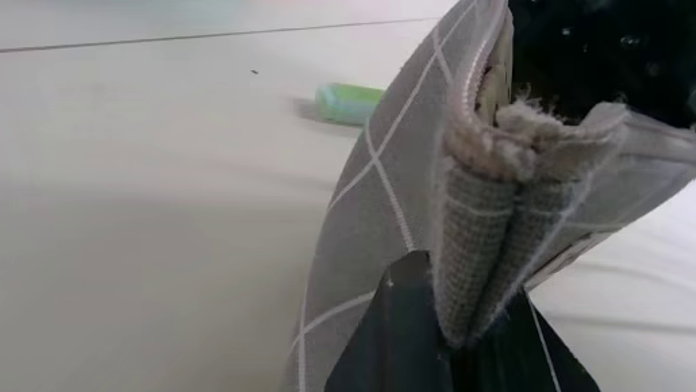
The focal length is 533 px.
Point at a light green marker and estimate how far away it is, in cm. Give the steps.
Pixel: (352, 103)
Edges: (345, 125), (351, 83)
Apparent size = √((351 - 345)² + (125 - 83)²) = 42 px
Actual size ≈ 2.4 cm
Distance from the camera = focal length × actual size / apparent size = 533 × 2.4 / 42 = 30.5 cm
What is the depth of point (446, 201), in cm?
5.8
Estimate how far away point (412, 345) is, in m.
0.06
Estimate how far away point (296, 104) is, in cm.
29.3
